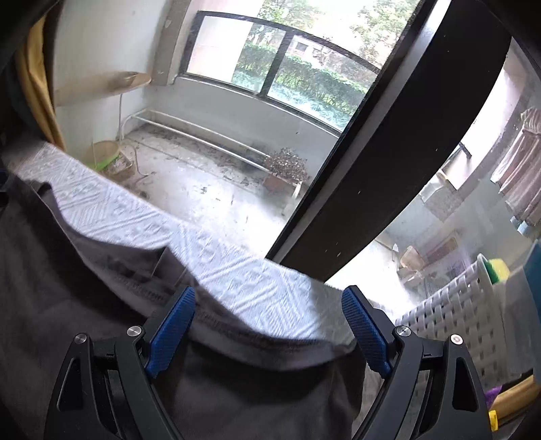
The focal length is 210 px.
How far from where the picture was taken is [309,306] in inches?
6.39

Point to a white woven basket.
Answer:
(450, 315)

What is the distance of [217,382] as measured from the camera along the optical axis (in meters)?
0.10

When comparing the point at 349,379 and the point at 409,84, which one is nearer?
the point at 409,84

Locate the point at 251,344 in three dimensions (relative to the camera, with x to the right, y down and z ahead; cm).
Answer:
(-1.1, 7.5, 12.4)

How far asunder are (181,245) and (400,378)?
0.16 meters

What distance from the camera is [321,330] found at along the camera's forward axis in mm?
151

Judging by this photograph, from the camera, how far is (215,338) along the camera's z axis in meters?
0.12

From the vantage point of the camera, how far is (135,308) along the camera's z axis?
4.11 inches

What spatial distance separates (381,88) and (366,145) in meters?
0.05

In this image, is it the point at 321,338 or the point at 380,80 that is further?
the point at 321,338

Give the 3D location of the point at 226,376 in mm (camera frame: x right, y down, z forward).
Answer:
(-27, 93, 107)

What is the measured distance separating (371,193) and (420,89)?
0.09 m

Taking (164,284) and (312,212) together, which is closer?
(164,284)

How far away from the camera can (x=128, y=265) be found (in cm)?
12.2

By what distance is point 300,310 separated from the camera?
157 millimetres

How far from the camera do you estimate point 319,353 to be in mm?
133

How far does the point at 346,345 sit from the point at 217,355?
0.10 metres
